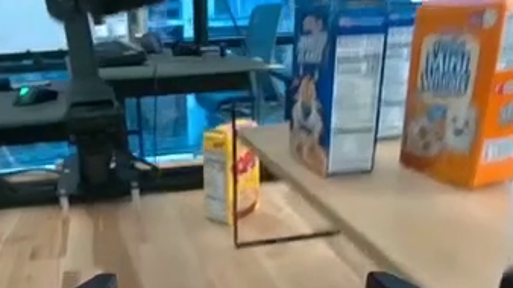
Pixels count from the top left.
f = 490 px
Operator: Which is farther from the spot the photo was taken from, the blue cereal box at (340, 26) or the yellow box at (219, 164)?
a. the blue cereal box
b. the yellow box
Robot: b.
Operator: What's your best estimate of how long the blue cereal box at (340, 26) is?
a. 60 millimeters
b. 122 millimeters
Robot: b.
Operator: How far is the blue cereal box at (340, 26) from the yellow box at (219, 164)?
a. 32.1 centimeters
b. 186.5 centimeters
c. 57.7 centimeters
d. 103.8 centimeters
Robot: a.
